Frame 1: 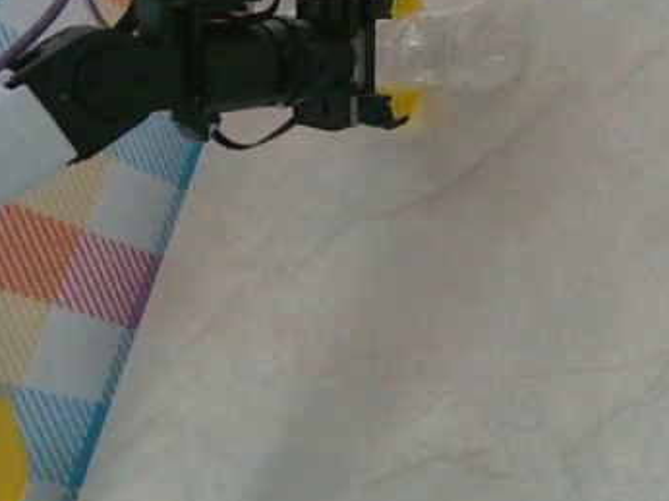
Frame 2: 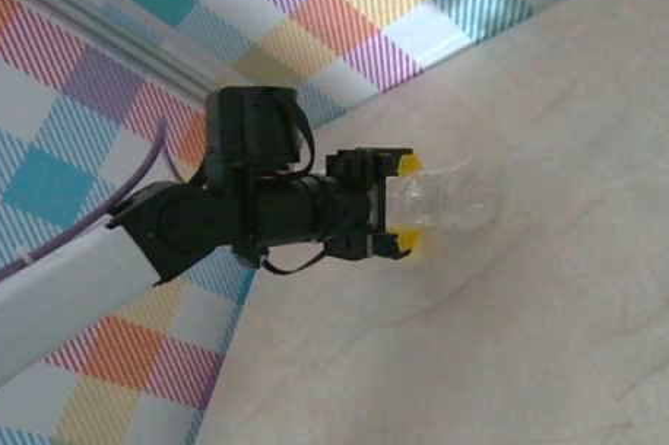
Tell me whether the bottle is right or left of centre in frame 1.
right

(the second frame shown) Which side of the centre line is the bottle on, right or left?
right

